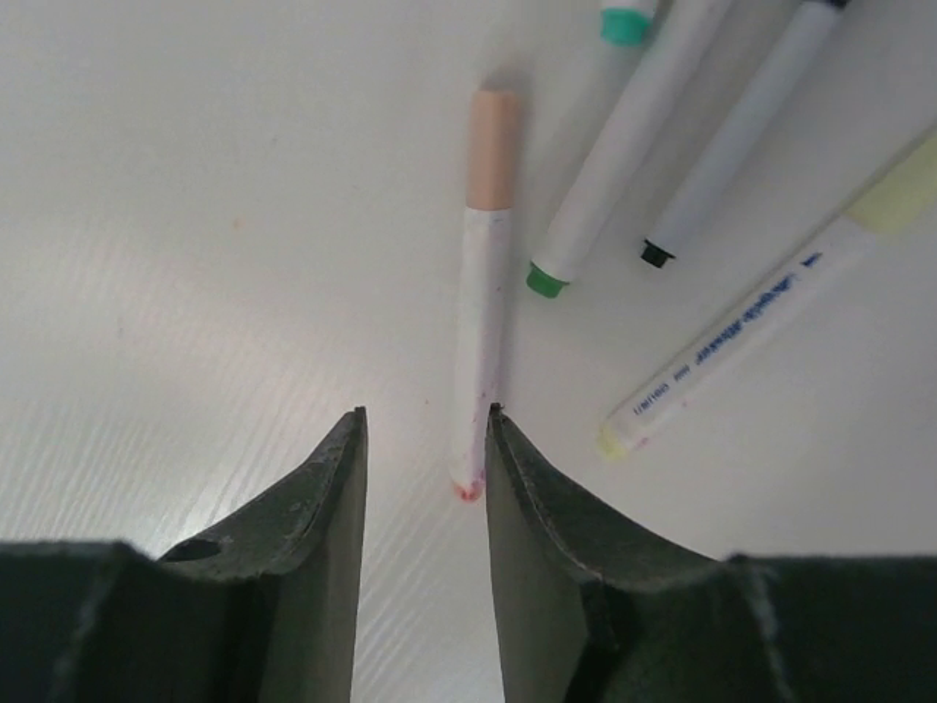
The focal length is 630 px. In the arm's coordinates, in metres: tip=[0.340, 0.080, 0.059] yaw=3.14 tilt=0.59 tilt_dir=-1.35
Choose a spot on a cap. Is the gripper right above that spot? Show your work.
Cap: pixel (630, 28)
Spot straight below the gripper: (453, 357)
Error right in the image: about 0.044 m
Error up in the image: about 0.091 m
Image right, in the arm's axes = (cos(yaw), sin(yaw)) = (cos(3.14), sin(3.14)) = (-1.000, 0.002)
Image up, in the arm's axes = (-sin(yaw), cos(yaw)) = (-0.002, -1.000)
Move = error right * image right + error up * image up = 0.044 * (-1.000, 0.002) + 0.091 * (-0.002, -1.000) = (-0.044, -0.091) m
Goal = tip + move = (0.340, 0.080) + (-0.044, -0.091) = (0.296, -0.011) m
Distance to move = sqrt((-0.044)^2 + (-0.091)^2) = 0.101 m
Lined up (within 0.02 m)? 0.101 >= 0.02, so no
